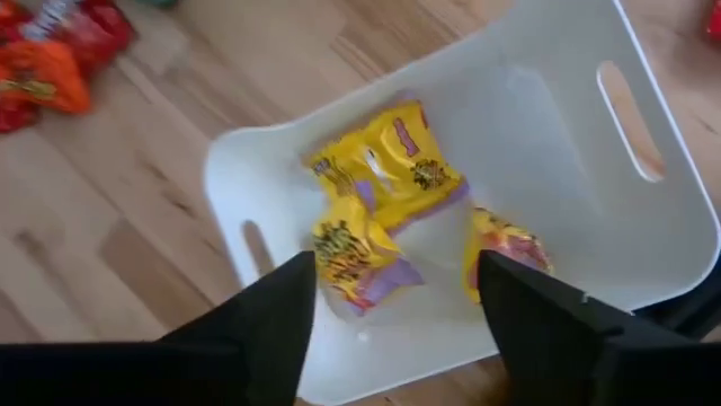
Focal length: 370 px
From the hand camera, give the white bin located at 541,102's vertical offset from the gripper centerline. Use centimeters. A rough figure will do.

up 4 cm

what's the forward distance to the white bin located at 541,102 from the fingertips along the gripper's pointing direction
Use centimeters. A rough figure will do.

13 cm

To get my fingers lined up with the white bin located at 541,102, which way and how far do I move sideways? Use centimeters. A rough figure will do.

right 9 cm

